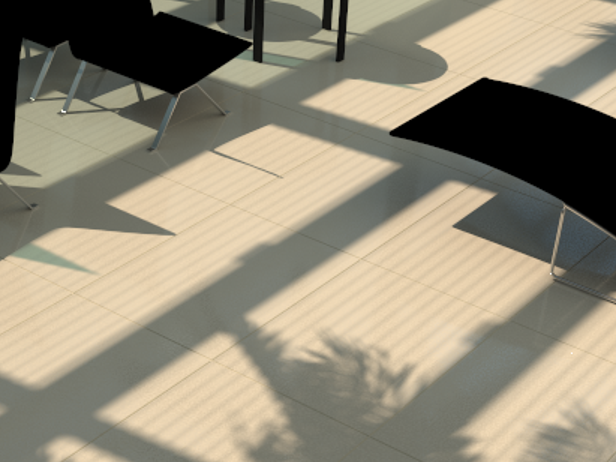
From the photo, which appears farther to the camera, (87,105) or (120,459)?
(87,105)

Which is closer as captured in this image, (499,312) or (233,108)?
(499,312)

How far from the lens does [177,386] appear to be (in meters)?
5.43

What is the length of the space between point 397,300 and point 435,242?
60cm

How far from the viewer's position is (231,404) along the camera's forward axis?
534cm

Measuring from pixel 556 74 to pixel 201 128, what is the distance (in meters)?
2.39

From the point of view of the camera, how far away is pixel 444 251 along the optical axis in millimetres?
6539

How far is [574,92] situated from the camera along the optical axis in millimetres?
8325

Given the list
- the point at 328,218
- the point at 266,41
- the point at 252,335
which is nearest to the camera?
the point at 252,335

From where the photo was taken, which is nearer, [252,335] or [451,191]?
[252,335]

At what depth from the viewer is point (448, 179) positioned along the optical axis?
7218mm

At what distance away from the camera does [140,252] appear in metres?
6.37

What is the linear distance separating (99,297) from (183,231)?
2.37 ft

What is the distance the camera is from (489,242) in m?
6.64

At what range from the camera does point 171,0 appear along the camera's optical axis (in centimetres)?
931

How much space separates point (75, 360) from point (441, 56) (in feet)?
13.1

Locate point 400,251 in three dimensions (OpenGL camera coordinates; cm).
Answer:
(45, -11, -651)

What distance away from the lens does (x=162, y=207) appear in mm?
6771

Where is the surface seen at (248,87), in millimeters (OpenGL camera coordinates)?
(-361, 833, -8121)

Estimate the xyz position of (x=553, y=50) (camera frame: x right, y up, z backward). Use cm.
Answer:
(160, 114, -890)

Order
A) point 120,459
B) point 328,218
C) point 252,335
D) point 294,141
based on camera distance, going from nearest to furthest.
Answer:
point 120,459 < point 252,335 < point 328,218 < point 294,141

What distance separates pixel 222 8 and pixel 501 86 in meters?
2.51

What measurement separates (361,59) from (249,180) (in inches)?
72.1
